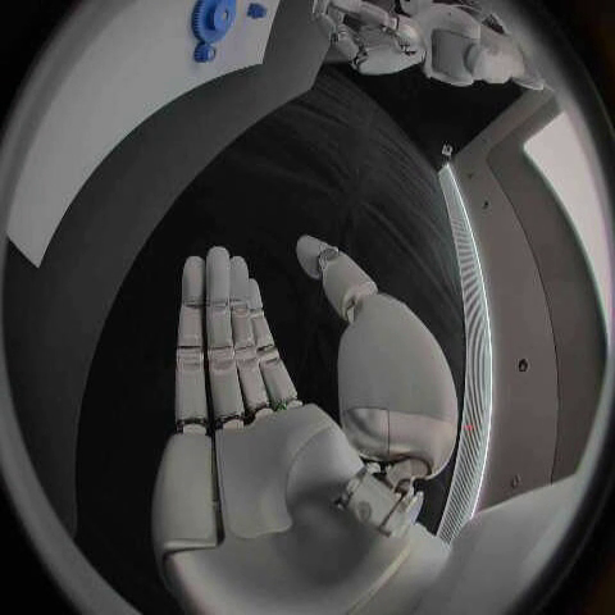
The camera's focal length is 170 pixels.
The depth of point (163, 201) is 19.4 cm.
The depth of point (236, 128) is 27.2 cm.
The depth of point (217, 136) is 23.3 cm.
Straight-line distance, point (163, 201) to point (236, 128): 20.0 cm.
